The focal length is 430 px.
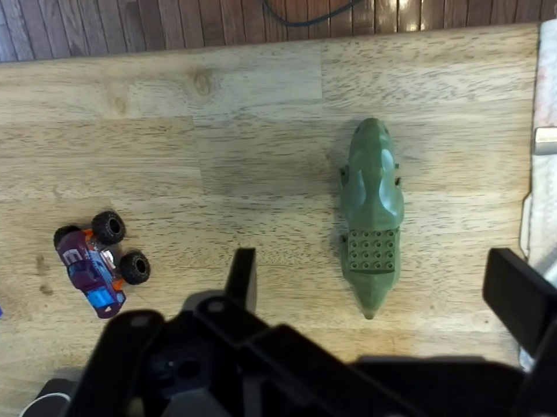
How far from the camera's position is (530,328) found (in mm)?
128

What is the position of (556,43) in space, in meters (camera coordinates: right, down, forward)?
(0.176, -0.104, 0.264)

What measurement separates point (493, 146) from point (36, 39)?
1.386m

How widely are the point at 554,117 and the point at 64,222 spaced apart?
390mm

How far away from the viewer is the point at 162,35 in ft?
3.978

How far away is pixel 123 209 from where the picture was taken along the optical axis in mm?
363

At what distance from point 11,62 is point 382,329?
1.204 ft

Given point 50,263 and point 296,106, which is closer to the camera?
point 296,106

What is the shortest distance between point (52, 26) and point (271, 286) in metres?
1.248

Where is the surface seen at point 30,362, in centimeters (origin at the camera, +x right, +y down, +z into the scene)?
(-25.7, 16.0, 45.0)

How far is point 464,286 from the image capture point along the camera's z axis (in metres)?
0.340

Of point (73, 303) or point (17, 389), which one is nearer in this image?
point (73, 303)

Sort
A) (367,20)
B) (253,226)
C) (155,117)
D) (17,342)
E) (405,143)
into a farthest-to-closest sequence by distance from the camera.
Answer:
(367,20)
(17,342)
(253,226)
(155,117)
(405,143)

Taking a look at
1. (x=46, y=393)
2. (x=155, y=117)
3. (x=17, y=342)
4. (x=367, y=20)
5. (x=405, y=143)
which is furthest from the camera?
(x=367, y=20)

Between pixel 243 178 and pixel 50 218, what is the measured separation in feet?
0.586

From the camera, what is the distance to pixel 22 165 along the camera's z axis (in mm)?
361

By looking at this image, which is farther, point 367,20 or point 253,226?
point 367,20

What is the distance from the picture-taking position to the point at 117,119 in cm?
33.3

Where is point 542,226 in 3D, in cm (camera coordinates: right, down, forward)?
(19.4, 1.3, 30.7)

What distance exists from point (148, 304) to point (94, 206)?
103mm

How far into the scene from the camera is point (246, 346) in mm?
93

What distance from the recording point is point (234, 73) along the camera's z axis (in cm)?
30.6

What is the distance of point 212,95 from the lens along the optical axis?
314 millimetres
